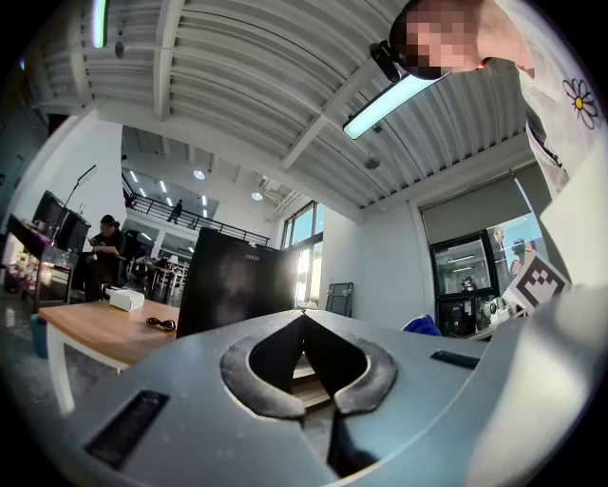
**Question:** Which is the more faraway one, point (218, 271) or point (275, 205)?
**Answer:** point (275, 205)

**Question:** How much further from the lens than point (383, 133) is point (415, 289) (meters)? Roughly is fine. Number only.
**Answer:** 0.4

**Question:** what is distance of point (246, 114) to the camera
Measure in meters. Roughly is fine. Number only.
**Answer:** 1.3

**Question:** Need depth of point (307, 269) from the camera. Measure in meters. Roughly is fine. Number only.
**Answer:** 4.9

